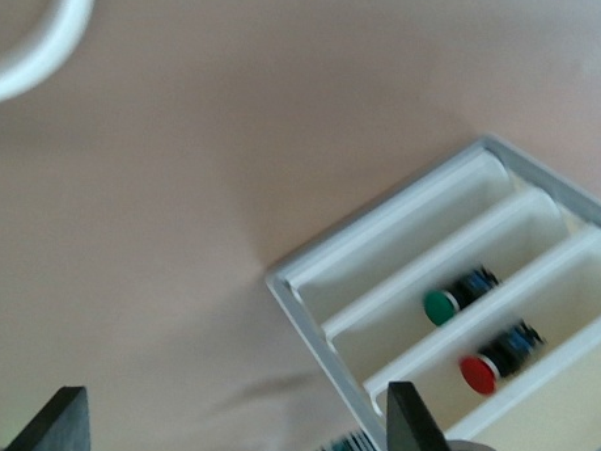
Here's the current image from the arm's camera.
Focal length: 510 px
From which side of the photo should a sideways-moving cover start so that the white curved strip at (7, 67) stays visible longer than the red-capped button at (482, 372), right or left? Right
Which side of the white curved strip at (7, 67) would you tap to send it away from the middle of the picture, left or right? Right
A scanner reads this picture one horizontal line at a time, beginning with the bottom line. Which of the red-capped button at (482, 372) or the white curved strip at (7, 67) does it reach first? The red-capped button
